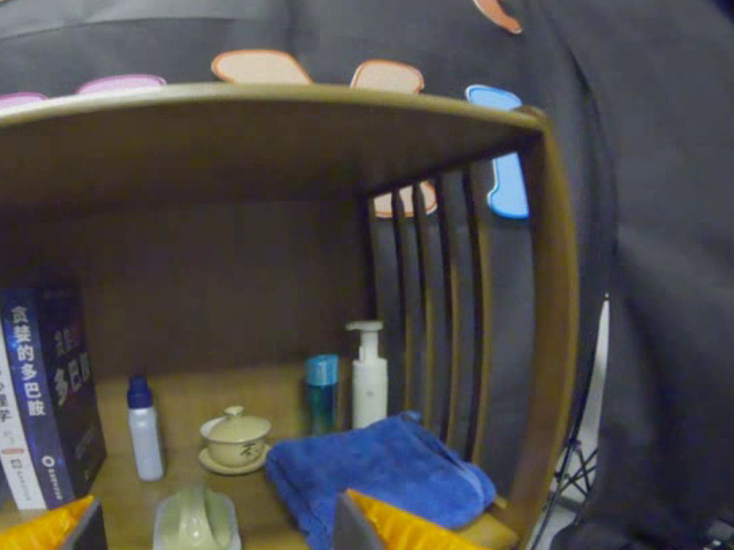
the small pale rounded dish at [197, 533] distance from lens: 26.2 cm.
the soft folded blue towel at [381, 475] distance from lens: 36.0 cm.
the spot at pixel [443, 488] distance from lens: 33.4 cm.
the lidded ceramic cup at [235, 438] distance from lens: 42.1 cm.
